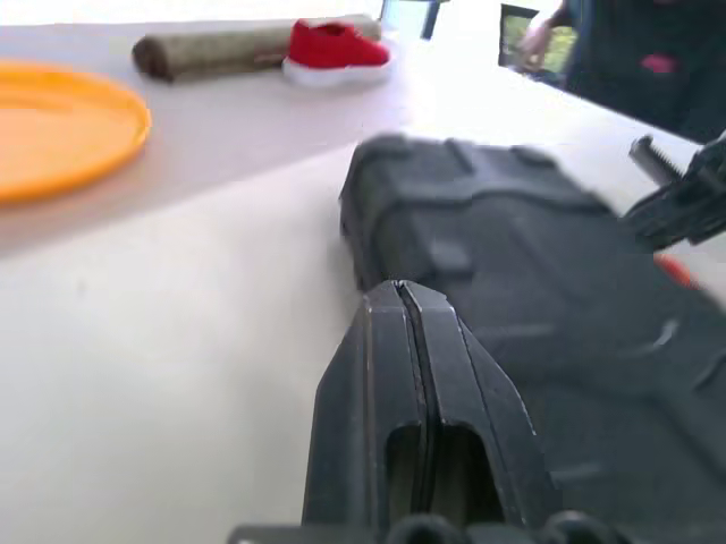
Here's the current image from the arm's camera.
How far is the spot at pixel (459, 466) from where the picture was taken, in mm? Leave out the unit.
61
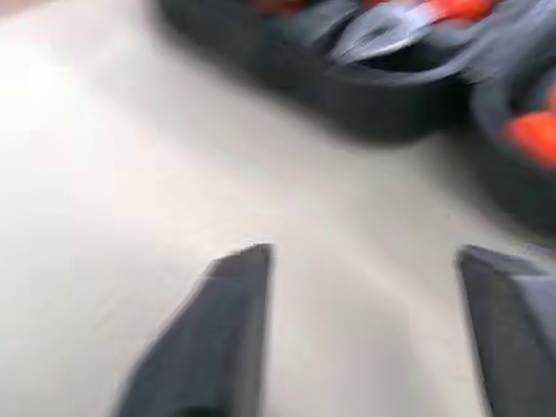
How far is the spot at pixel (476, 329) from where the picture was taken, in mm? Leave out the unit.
102
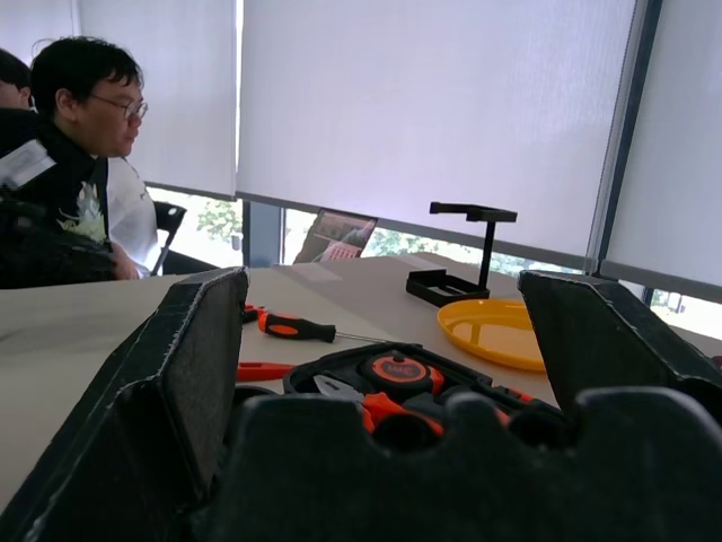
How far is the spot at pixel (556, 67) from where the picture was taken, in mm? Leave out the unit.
930
